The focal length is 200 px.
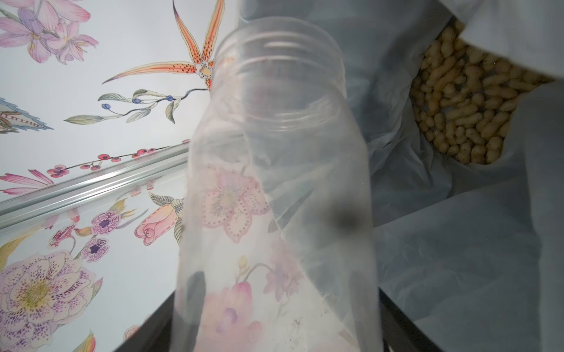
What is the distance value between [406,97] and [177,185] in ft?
1.397

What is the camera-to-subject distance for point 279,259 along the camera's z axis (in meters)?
0.056

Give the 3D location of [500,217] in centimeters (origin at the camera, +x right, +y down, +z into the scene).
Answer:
(18.2, 3.6, 16.2)

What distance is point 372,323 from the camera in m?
0.072

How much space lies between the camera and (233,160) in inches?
3.13

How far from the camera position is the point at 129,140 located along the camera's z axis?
13.52 inches

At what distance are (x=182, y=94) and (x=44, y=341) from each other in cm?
38.0

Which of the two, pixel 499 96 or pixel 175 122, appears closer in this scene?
pixel 499 96

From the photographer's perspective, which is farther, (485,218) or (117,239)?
(117,239)

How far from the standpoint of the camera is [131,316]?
301mm

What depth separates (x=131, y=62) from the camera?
0.255 meters

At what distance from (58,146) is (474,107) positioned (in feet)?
1.874

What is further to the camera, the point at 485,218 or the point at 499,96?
the point at 499,96

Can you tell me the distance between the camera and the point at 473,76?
23.7 cm

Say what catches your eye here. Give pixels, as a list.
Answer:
- empty jar (275, 137)

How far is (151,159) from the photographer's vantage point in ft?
1.268

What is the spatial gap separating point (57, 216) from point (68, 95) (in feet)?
0.728

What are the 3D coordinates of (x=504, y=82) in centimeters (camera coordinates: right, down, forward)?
(25.6, -9.4, 22.4)
